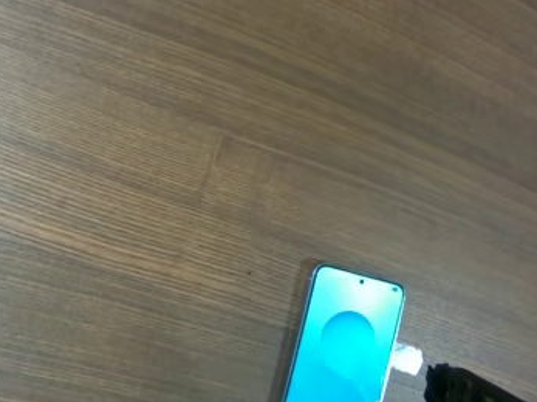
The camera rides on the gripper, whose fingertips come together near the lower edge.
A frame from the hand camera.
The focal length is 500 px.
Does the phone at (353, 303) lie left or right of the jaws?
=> Confirmed: right.
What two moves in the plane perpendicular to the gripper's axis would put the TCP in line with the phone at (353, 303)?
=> You'd move 10.0 centimetres right and 12.7 centimetres down.
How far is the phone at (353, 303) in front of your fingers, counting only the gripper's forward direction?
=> Approx. 20.1 centimetres.
